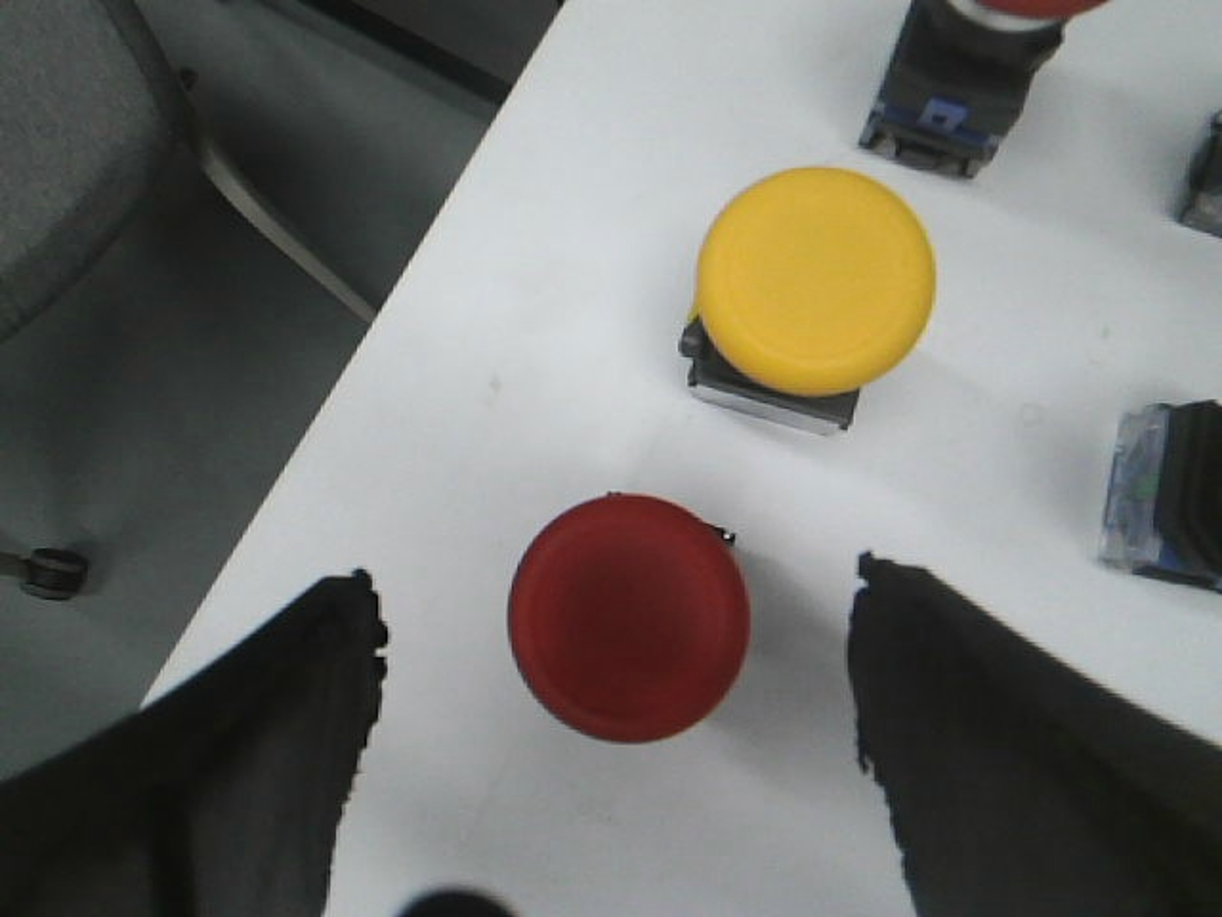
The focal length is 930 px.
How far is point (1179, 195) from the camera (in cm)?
22.2
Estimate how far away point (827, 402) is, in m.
0.188
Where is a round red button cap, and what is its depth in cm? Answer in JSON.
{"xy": [631, 612], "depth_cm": 14.6}
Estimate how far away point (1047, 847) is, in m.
0.075
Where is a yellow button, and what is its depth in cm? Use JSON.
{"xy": [816, 258], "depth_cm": 15.1}
